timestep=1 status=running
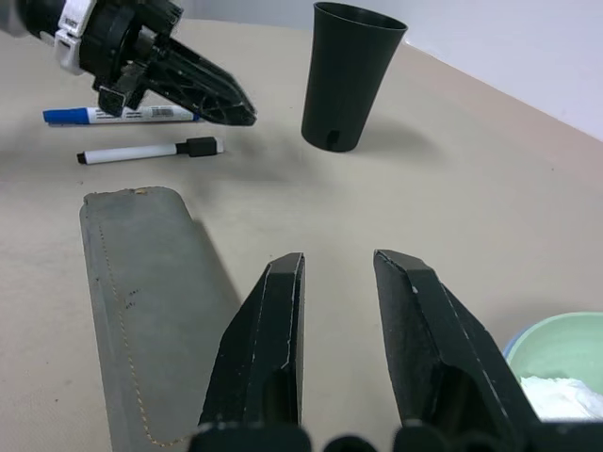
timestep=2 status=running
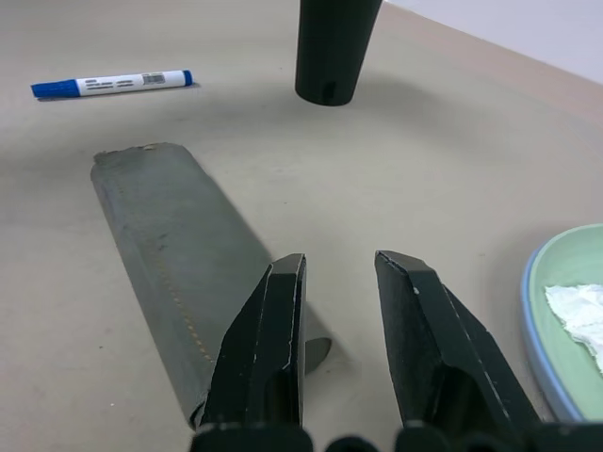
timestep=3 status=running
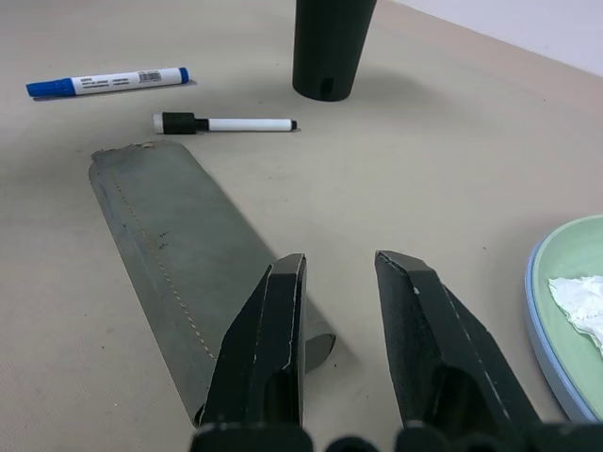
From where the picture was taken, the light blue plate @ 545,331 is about 5.3 in away.
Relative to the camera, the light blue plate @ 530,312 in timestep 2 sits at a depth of 5.7 in.
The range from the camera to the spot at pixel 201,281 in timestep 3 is 5.5 in.
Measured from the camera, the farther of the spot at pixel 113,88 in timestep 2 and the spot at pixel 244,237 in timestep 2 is the spot at pixel 113,88 in timestep 2.
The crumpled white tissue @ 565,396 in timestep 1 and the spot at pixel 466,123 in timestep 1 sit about 15.0 in from each other.
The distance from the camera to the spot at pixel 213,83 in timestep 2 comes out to 13.5 in.
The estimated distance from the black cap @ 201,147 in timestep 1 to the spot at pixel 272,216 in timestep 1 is 3.6 in.
